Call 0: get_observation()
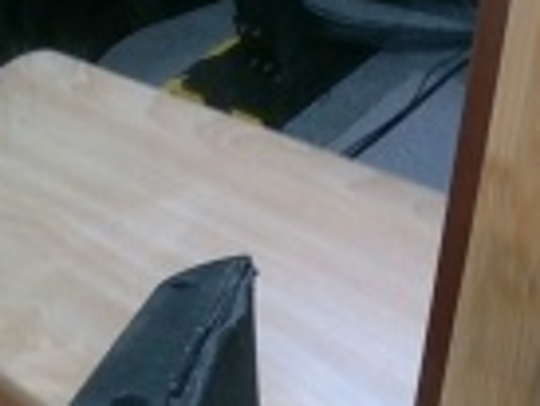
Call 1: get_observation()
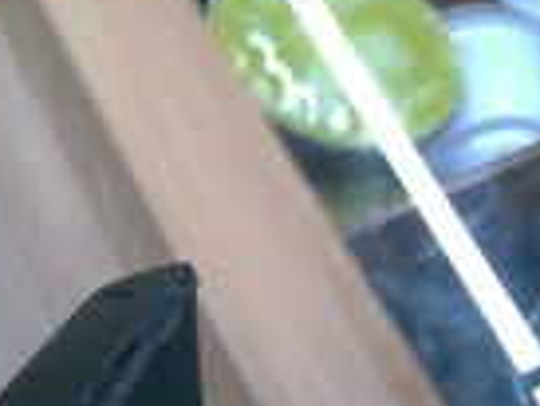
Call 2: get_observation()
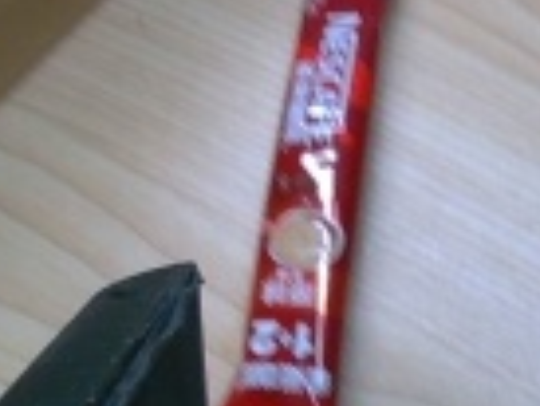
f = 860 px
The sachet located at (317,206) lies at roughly 0.189m from the camera.
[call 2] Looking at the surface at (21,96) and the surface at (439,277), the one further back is the surface at (21,96).
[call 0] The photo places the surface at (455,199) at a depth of 0.144m.
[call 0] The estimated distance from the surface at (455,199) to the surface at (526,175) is 0.014m.
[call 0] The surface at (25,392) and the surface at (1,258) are 0.045m apart.
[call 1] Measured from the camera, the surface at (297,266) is 0.137m away.
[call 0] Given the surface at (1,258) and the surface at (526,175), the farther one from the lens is the surface at (1,258).
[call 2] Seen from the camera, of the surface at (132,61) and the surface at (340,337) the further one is the surface at (132,61).
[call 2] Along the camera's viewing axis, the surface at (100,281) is 0.201m out.
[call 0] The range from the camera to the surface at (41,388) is 0.292m.
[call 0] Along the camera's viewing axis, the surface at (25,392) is 0.294m out.
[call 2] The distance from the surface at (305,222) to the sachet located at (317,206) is 0.004m.
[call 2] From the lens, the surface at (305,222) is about 0.188m away.
